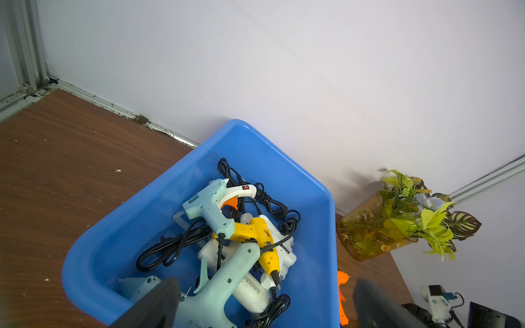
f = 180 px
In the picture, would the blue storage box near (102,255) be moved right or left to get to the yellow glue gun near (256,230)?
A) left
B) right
B
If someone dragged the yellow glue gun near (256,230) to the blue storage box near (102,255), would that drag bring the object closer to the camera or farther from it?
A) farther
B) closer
B
